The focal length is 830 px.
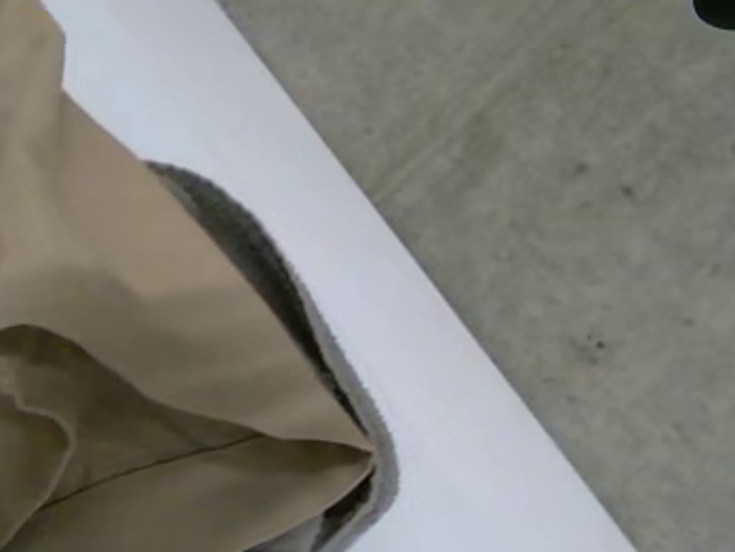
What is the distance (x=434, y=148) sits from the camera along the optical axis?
69.6 cm

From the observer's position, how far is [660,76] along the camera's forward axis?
60.4 centimetres

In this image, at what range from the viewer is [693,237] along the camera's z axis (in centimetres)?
60.3

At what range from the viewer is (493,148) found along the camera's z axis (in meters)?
0.670

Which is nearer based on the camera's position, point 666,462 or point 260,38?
point 666,462

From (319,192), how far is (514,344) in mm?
200

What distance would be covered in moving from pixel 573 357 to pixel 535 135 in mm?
175

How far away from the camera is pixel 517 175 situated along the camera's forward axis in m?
0.663

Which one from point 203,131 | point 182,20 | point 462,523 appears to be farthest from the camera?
point 182,20

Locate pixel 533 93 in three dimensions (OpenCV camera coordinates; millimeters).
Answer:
(129, -142, 650)

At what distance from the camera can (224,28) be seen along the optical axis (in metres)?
0.759

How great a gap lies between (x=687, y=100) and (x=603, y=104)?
0.060 metres

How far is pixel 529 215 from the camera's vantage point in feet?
2.167

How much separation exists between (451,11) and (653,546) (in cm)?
44.8

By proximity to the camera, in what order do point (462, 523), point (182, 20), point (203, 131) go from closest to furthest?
point (462, 523) → point (203, 131) → point (182, 20)

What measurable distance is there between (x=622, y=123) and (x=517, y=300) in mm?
158

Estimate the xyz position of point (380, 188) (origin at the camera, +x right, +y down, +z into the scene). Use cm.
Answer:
(1.1, -7.6, 72.3)

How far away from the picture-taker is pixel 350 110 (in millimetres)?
732

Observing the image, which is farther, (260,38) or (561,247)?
(260,38)

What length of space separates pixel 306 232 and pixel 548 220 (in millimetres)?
192

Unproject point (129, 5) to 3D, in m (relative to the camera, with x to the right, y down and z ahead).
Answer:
(-0.191, -0.217, 0.659)

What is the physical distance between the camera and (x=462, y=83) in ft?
2.223
